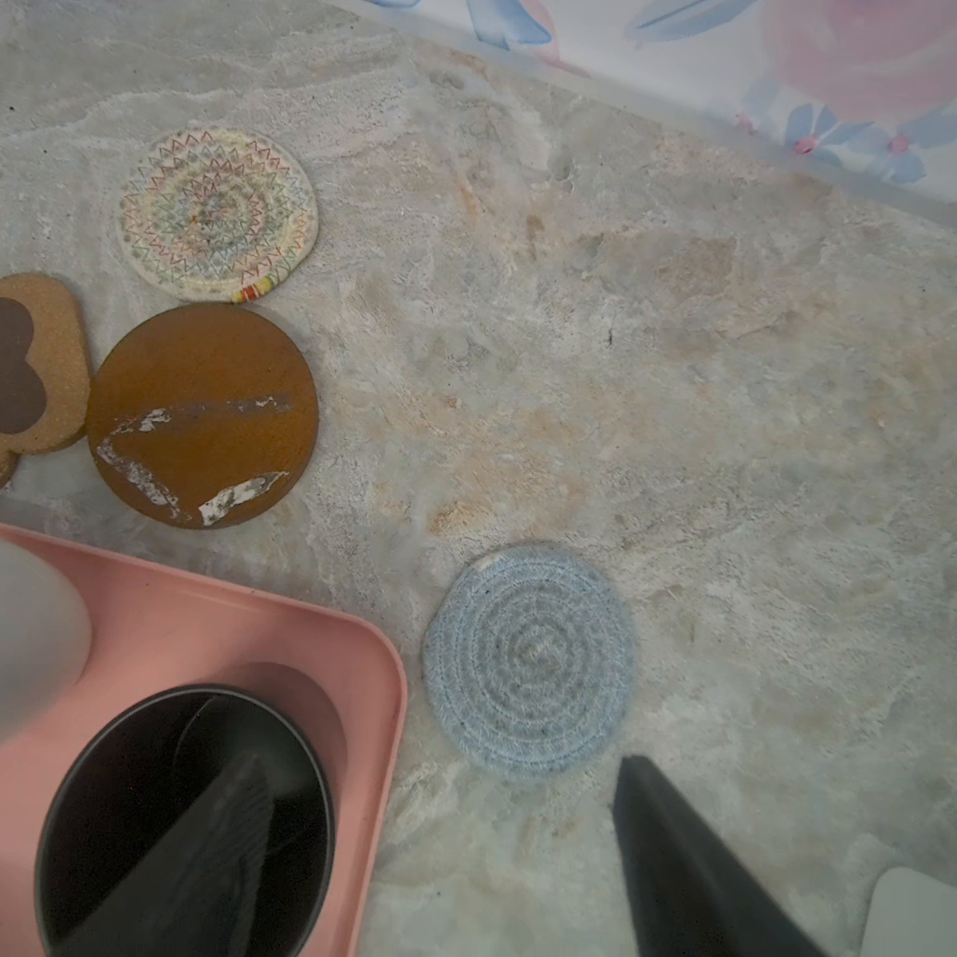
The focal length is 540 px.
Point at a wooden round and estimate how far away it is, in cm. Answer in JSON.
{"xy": [202, 400], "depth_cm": 27.4}
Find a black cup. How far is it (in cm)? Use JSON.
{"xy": [181, 742], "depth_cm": 23.6}
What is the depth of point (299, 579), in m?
0.268
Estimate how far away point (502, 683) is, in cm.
26.8
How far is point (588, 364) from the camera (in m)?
0.317
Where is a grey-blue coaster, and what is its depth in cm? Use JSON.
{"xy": [532, 639], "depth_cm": 27.5}
